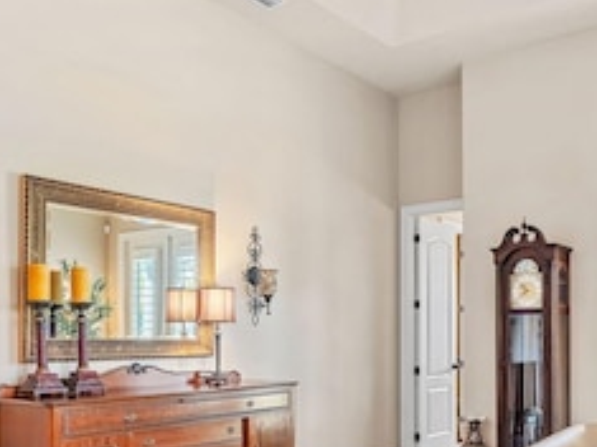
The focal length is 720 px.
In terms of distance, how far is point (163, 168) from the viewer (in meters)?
4.82

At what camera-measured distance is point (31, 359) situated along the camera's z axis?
13.1 ft

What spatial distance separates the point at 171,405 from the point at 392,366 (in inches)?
118

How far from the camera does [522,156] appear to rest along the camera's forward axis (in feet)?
18.3

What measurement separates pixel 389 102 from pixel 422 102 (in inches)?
12.4

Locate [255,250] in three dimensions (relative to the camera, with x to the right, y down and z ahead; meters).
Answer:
(-0.28, 0.22, 5.36)

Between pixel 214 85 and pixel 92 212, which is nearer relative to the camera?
pixel 92 212

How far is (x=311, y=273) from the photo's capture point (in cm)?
582

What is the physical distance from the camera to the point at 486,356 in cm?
551

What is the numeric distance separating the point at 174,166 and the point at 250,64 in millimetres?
1092

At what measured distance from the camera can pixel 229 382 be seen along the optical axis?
4473 mm

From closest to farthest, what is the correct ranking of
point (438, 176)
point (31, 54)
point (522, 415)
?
point (31, 54) → point (522, 415) → point (438, 176)

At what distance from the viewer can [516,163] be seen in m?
5.59

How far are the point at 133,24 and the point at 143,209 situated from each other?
3.69ft

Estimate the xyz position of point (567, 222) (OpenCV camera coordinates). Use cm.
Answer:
(204, -1, 522)

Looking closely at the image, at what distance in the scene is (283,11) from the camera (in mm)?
5346

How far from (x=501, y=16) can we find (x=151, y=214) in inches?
109

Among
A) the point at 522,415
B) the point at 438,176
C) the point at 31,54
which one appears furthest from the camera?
the point at 438,176

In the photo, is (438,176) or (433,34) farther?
(438,176)

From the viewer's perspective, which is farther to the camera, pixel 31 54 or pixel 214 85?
pixel 214 85

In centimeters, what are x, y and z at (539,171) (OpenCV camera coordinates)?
(188, -39, 544)

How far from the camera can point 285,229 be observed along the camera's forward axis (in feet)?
18.5

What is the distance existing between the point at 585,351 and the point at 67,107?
12.3 feet
